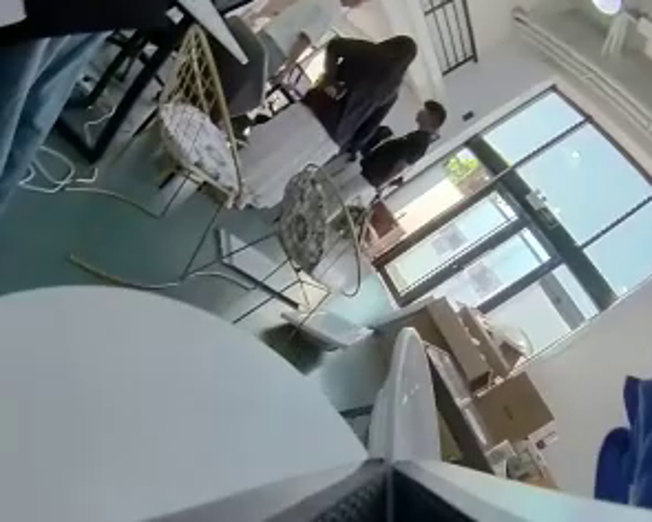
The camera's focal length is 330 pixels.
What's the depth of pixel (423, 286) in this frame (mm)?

Roughly 4806mm

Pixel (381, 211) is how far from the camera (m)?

Roughly 5.090m

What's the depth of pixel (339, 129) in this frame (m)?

Roughly 1.952m

